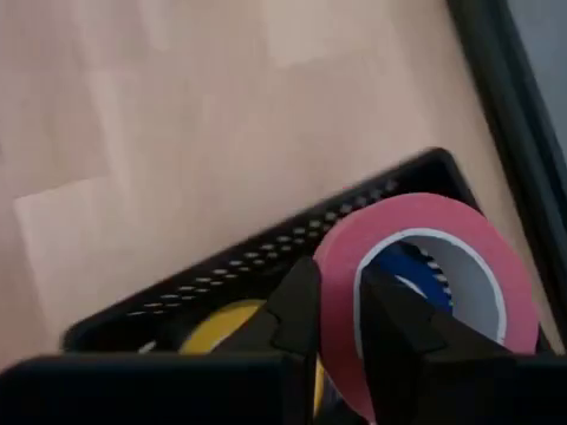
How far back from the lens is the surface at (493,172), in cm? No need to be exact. 20
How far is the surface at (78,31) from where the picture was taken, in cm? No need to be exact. 19
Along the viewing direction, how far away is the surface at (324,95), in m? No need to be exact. 0.20
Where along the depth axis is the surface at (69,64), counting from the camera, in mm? 193
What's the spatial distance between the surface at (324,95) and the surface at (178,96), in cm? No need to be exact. 7
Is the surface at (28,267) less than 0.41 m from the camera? Yes.
